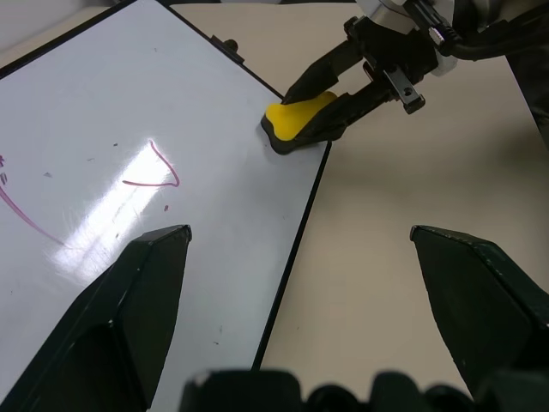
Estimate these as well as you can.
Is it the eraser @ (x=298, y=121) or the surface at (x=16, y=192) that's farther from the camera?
the eraser @ (x=298, y=121)

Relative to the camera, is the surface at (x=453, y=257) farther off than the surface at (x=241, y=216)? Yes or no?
no

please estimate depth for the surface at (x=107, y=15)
approximately 242 millimetres

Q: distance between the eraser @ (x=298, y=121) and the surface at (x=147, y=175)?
approximately 115 millimetres

